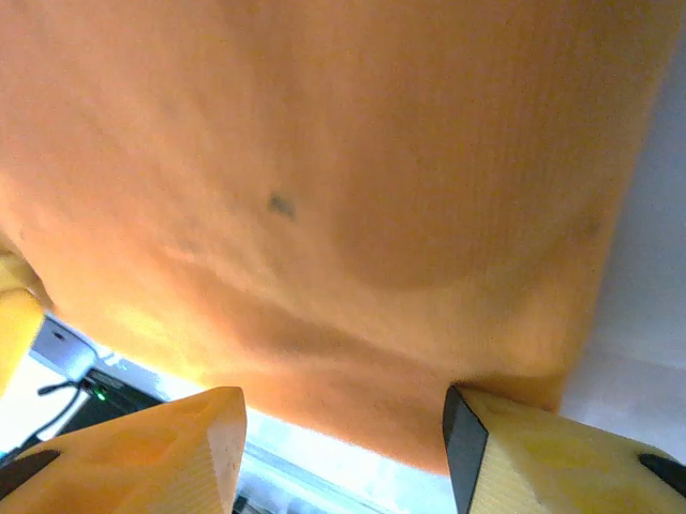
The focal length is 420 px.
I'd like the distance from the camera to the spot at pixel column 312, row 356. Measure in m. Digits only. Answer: 0.111
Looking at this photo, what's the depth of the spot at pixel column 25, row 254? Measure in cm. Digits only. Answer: 16.1
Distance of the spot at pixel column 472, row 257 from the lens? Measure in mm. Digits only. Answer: 70
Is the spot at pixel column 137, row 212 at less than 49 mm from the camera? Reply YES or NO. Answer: NO
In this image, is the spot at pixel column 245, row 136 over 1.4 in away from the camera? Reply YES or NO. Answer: YES
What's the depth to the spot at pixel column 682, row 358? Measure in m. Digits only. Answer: 0.065
